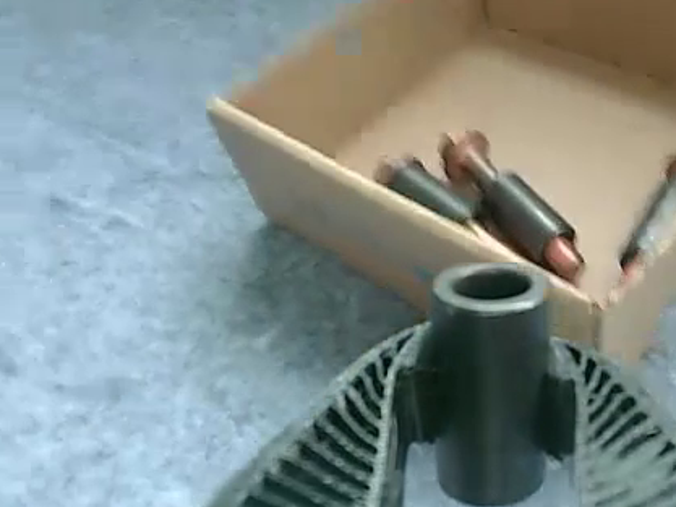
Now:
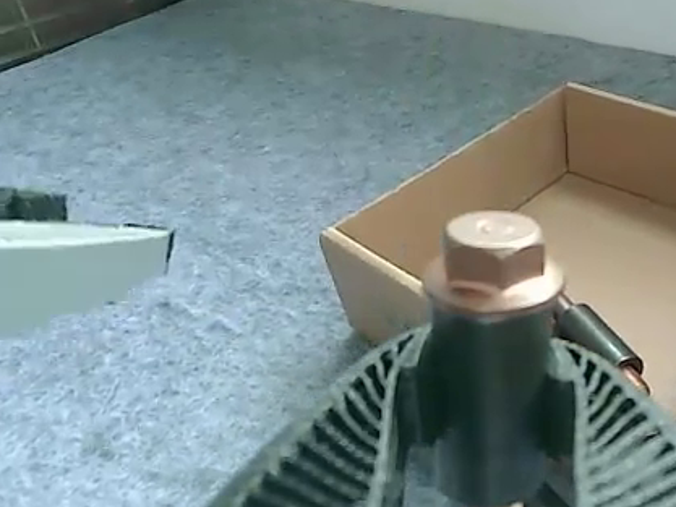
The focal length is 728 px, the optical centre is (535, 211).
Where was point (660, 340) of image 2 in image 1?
[592, 206]
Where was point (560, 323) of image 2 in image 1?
[488, 196]
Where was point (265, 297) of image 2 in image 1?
[166, 186]
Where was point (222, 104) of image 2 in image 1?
out of view
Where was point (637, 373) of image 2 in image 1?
[570, 242]
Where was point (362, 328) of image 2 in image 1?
[277, 216]
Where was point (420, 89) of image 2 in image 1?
out of view
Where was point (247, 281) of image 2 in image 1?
[143, 169]
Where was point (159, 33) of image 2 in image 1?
out of view
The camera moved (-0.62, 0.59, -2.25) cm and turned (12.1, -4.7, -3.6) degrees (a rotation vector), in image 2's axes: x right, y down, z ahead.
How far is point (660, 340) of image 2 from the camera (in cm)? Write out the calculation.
In image 1: (592, 206)
Lens distortion: small
Without the rotation = (592, 206) rotated by (-12.1, 4.7, 3.6) degrees = (650, 368)
Disparity in y = 368 - 340 = 28 px
Pixels from centre = 368 - 211 = 157 px
Depth = (focal length × move down - pixels from centre × move ahead) / disparity = (728 × 0.59 - 157 × (-2.25)) / 28 = (429.52 - (-353.25)) / 28 = 782.77 / 28 = 28.0 cm
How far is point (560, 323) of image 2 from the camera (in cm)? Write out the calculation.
In image 1: (488, 196)
Lens distortion: small
Without the rotation = (488, 196) rotated by (-12.1, 4.7, 3.6) degrees = (544, 350)
Disparity in y = 350 - 323 = 27 px
Pixels from centre = 350 - 211 = 139 px
Depth = (focal length × move down - pixels from centre × move ahead) / disparity = (728 × 0.59 - 139 × (-2.25)) / 27 = (429.52 - (-312.75)) / 27 = 742.27 / 27 = 27.5 cm
